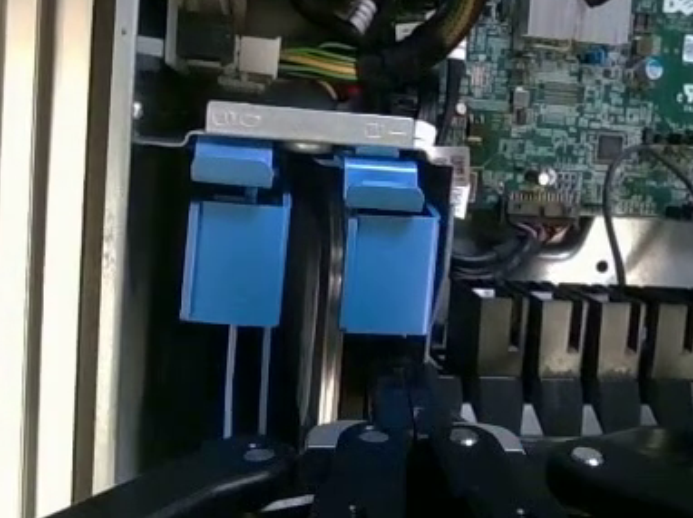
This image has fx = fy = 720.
width check, the blue carrier bracket at [236, 232] vs 1 cm: is it wider
=> yes
